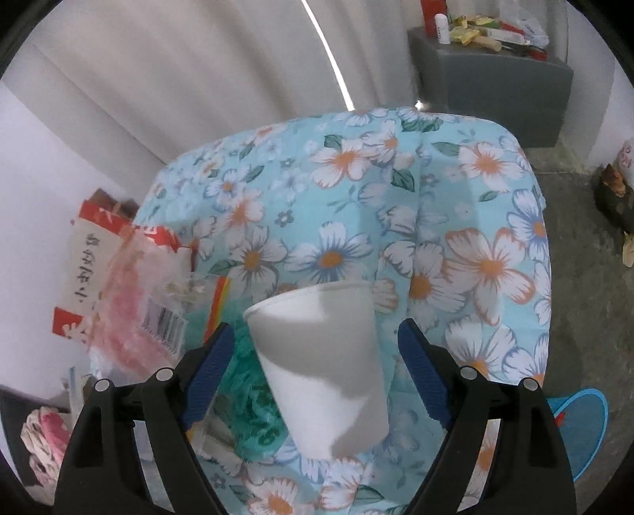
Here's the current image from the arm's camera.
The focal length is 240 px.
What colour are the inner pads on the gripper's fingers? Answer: dark blue
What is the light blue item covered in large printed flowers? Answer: a floral cloth
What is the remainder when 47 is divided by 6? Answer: The remainder is 5.
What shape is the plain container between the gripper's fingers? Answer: It is round and tapered, wider at one end than the other.
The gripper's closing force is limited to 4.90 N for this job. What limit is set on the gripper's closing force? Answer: The closing force is limited to 4.90 N.
Estimate the distance from the camera to the white paper cup at x=321, y=365. Roughly is fine. Write numbers in words. Answer: Ten centimetres.
